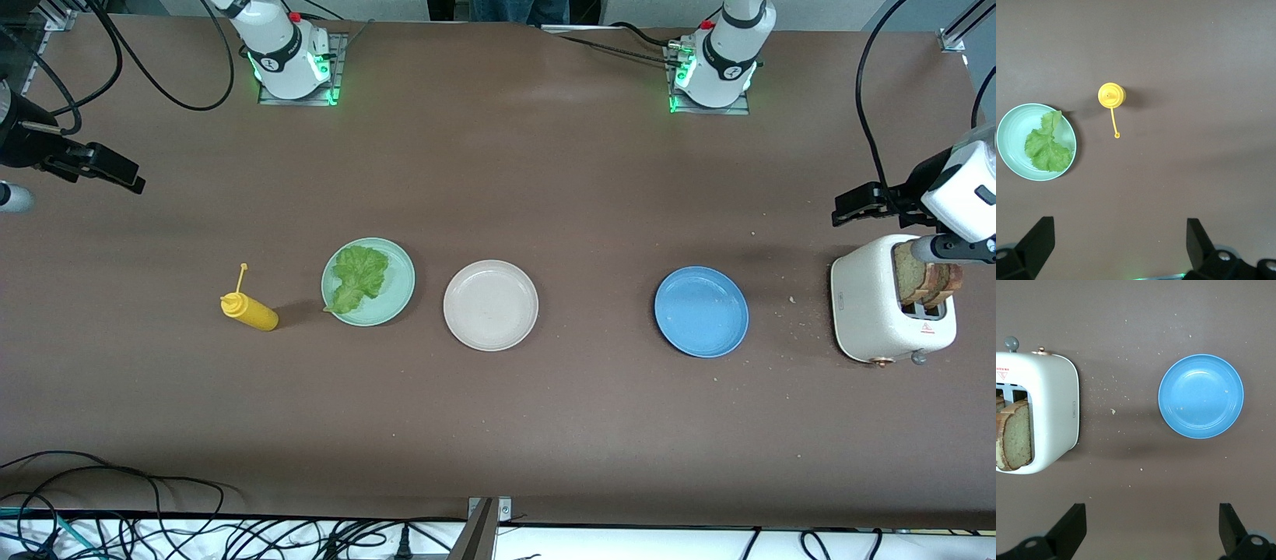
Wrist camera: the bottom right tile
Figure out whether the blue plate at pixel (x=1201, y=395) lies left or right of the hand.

right

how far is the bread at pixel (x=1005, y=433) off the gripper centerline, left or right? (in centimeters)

23.3 centimeters to the left

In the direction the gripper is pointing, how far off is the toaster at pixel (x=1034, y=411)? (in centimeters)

23.1 centimeters

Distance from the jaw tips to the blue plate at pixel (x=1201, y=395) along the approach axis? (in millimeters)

388 millimeters

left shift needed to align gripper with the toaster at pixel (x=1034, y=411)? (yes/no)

yes

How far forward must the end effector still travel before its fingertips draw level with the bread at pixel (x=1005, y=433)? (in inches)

6.9 inches

